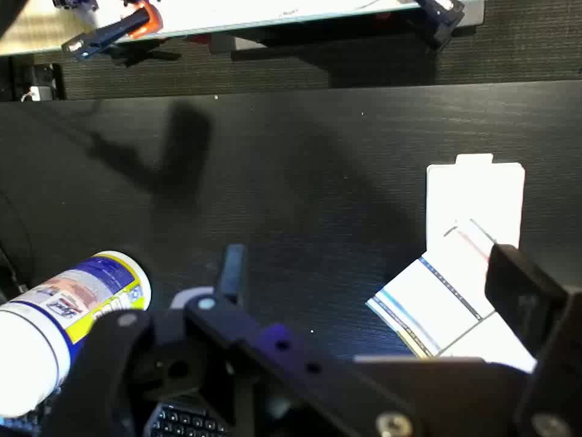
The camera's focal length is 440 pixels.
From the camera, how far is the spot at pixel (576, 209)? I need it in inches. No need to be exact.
I'd say 18 in.
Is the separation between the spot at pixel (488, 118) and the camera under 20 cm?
no
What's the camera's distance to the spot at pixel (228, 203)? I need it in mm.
Somewhere near 562 mm.
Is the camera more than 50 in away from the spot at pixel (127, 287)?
no
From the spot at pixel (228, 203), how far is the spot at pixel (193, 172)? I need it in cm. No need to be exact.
Estimated: 6 cm.
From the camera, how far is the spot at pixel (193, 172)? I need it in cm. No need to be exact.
Estimated at 56 cm.
